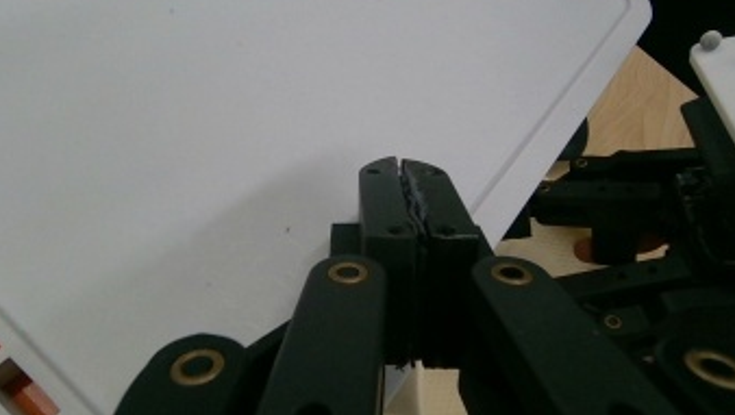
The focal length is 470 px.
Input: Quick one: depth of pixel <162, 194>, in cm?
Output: 10.0 cm
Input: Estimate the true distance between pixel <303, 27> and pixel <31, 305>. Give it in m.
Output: 0.096 m
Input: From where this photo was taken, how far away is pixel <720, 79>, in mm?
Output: 152 mm
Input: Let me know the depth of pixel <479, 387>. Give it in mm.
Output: 72 mm
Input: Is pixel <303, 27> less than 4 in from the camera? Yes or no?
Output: No
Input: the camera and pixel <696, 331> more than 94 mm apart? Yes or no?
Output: Yes
